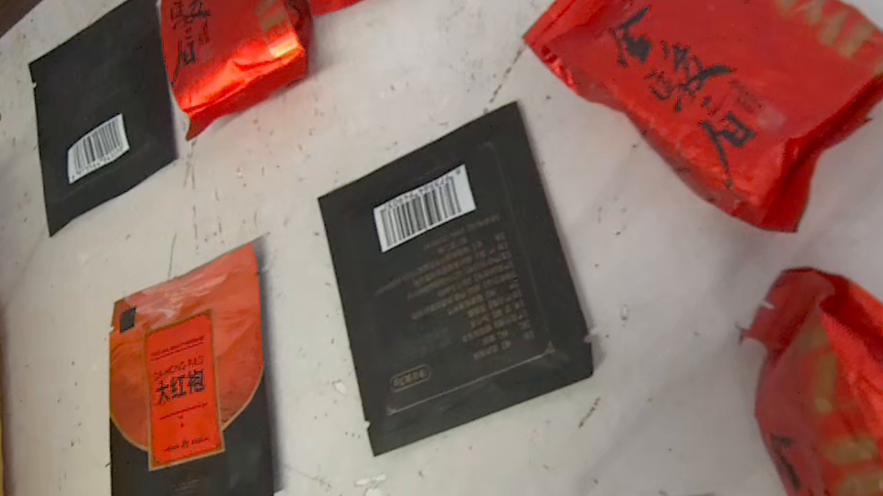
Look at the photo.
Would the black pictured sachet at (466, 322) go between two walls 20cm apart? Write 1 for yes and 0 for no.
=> 1
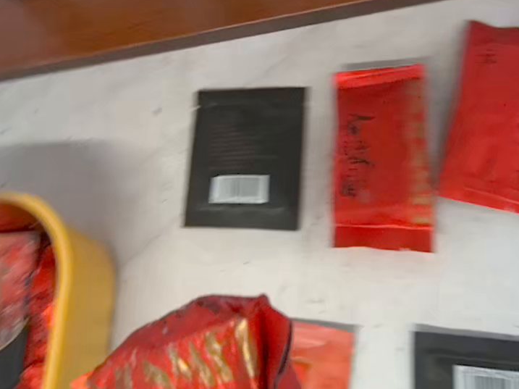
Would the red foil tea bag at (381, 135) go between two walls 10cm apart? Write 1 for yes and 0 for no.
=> 1
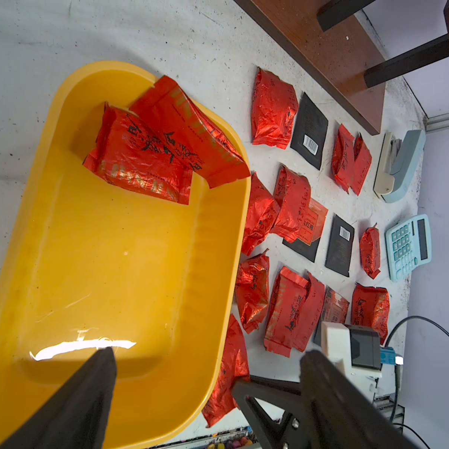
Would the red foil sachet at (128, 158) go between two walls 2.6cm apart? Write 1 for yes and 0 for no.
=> 0
